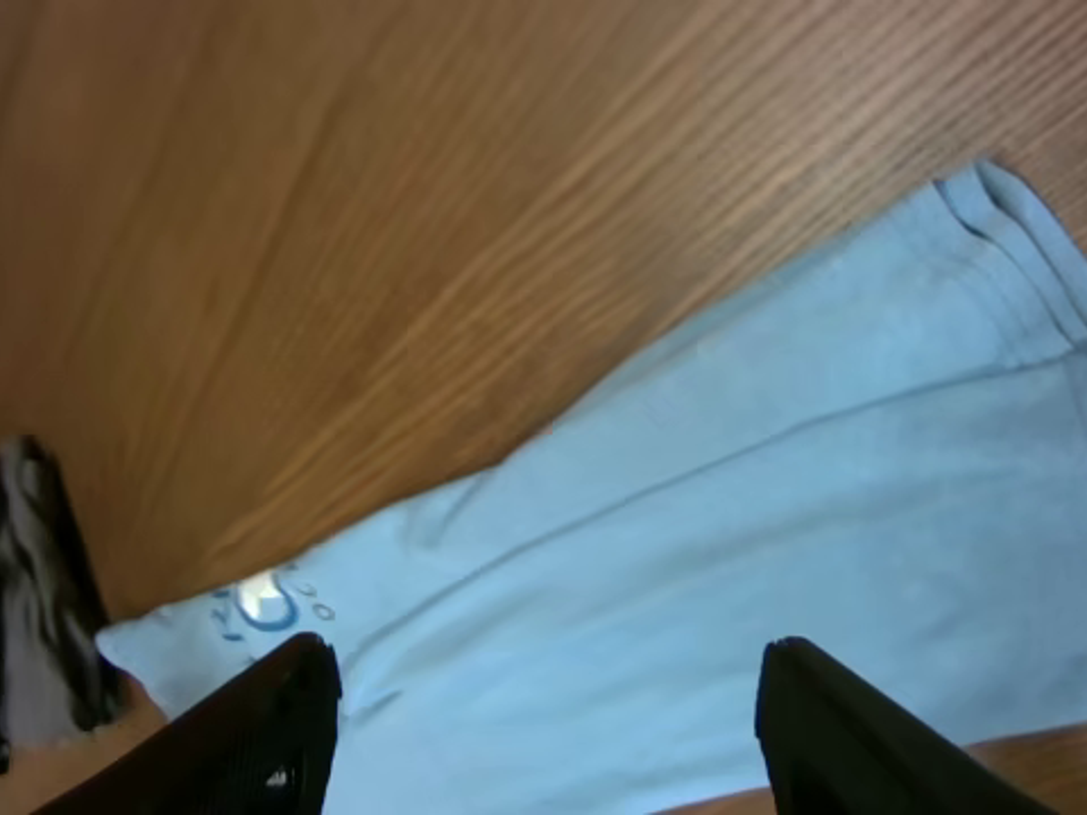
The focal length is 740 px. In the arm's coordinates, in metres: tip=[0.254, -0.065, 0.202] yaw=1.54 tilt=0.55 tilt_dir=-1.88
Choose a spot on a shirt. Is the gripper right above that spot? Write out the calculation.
Shirt: pixel (777, 564)
Going straight down, the gripper lands at: (841, 359)
Error right in the picture ≈ -0.014 m
Error up in the picture ≈ -0.088 m
Picture right, in the arm's axes = (cos(yaw), sin(yaw)) = (cos(1.54), sin(1.54)) = (0.031, 1.000)
Picture up, in the arm's axes = (-sin(yaw), cos(yaw)) = (-1.000, 0.031)
Move = error right · picture right + error up · picture up = -0.014 · (0.031, 1.000) + (-0.088) · (-1.000, 0.031) = (0.088, -0.017) m
Goal = tip + move = (0.254, -0.065) + (0.088, -0.017) = (0.342, -0.082) m
Distance to move = √(0.088² + (-0.017)²) = 0.090 m
Lined up (within 0.02 m)? 0.090 ≥ 0.02, so no
